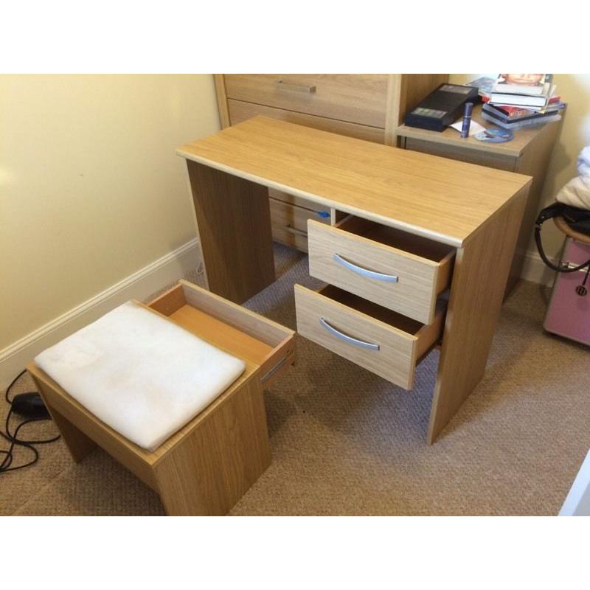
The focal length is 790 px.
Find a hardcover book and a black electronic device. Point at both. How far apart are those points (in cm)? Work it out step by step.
Hardcover book: pixel (523, 83), depth ≈ 233.8 cm
Black electronic device: pixel (441, 107), depth ≈ 244.2 cm
Difference across the image ≈ 22.9 cm
Depth difference = 244.2 - 233.8 = 10.4 cm
Distance = √(difference across the image² + depth difference²) = √(22.9² + 10.4²) = 25.2 cm
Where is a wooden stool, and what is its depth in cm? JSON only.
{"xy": [213, 431], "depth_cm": 195.4}
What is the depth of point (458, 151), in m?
2.39
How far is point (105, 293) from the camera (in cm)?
279.6
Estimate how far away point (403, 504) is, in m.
2.16
